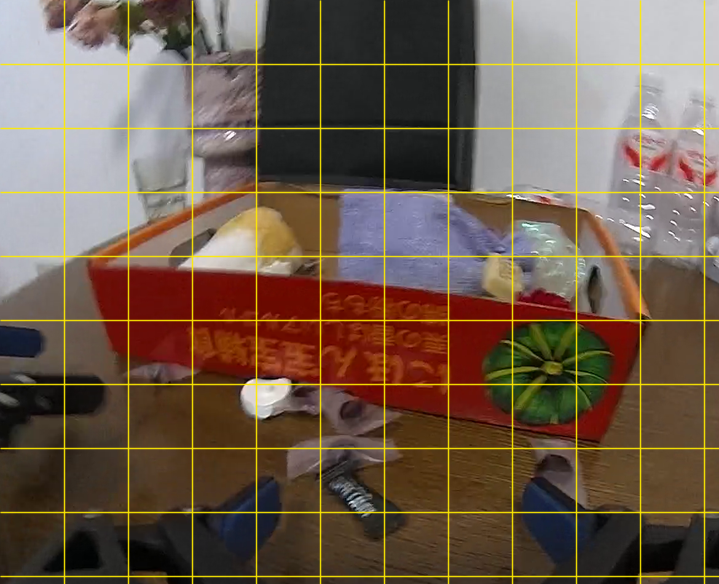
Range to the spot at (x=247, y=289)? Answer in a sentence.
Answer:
From the lens, the spot at (x=247, y=289) is about 23.3 centimeters away.
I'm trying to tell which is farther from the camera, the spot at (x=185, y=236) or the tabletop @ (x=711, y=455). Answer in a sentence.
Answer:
Between the tabletop @ (x=711, y=455) and the spot at (x=185, y=236), the one that lies farther from the camera is the spot at (x=185, y=236).
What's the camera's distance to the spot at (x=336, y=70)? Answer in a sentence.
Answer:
From the look of it, the spot at (x=336, y=70) is 49.3 centimeters from the camera.
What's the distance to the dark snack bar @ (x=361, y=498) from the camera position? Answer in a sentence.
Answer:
The camera sees the dark snack bar @ (x=361, y=498) at a depth of 17.6 centimeters.
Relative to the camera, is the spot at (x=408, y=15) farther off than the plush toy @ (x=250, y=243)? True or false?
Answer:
True
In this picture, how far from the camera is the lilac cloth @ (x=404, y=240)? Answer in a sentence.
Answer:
Along the camera's viewing axis, the lilac cloth @ (x=404, y=240) is 27.1 centimeters out.
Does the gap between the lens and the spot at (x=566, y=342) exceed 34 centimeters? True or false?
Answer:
False
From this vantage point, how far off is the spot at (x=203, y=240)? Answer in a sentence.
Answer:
The image puts the spot at (x=203, y=240) at a depth of 39.1 centimeters.
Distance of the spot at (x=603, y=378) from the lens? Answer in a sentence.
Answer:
The range from the camera to the spot at (x=603, y=378) is 18.4 centimeters.
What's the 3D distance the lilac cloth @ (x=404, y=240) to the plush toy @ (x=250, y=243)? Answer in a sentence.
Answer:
The estimated distance from the plush toy @ (x=250, y=243) to the lilac cloth @ (x=404, y=240) is 10.3 centimeters.
